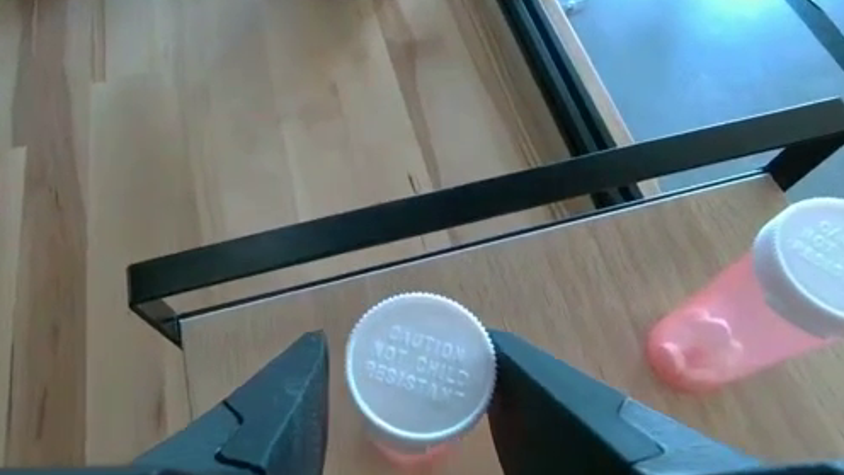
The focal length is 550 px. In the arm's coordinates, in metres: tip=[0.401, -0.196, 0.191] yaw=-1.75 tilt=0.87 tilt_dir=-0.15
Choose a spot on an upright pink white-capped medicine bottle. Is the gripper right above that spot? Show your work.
Upright pink white-capped medicine bottle: pixel (419, 378)
Spot straight below the gripper: (414, 351)
Error right in the image ~ 0.000 m
Error up in the image ~ -0.009 m
Image right, in the arm's axes = (cos(yaw), sin(yaw)) = (cos(-1.75), sin(-1.75)) = (-0.178, -0.984)
Image up, in the arm's axes = (-sin(yaw), cos(yaw)) = (0.984, -0.178)
Move = error right * image right + error up * image up = 0.000 * (-0.178, -0.984) + (-0.009) * (0.984, -0.178) = (-0.009, 0.002) m
Target = tip + move = (0.401, -0.196) + (-0.009, 0.002) = (0.392, -0.194) m
Length of the move = sqrt((-0.009)**2 + 0.002**2) = 0.009 m
Lined up (within 0.02 m)? 0.009 < 0.02, so yes
